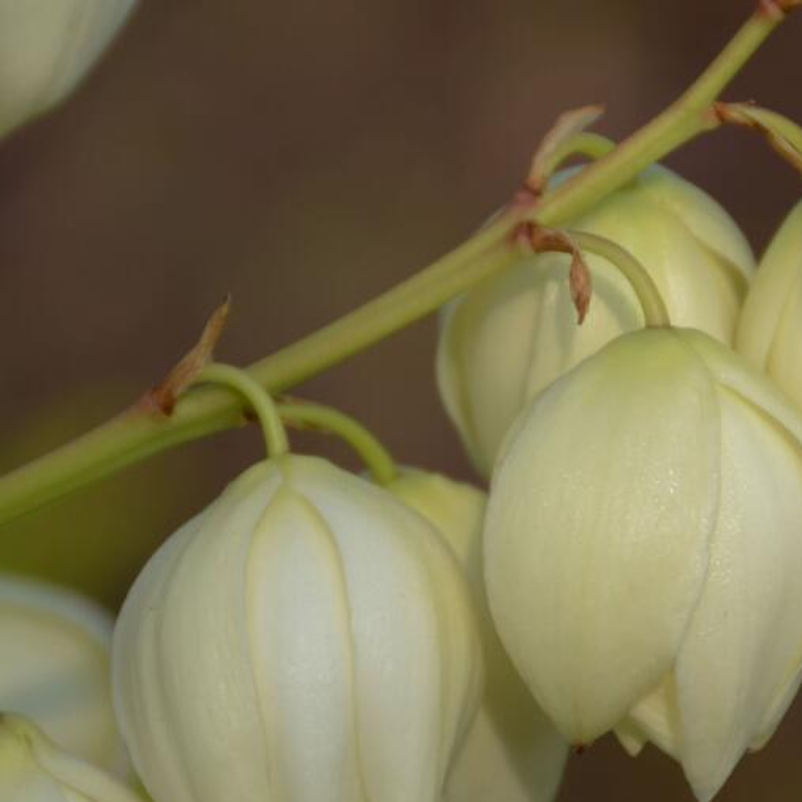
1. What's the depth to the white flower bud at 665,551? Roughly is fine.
The depth is 32 cm.
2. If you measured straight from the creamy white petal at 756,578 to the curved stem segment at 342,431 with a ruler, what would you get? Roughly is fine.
It comes to 5 cm.
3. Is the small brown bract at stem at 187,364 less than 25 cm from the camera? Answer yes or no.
no
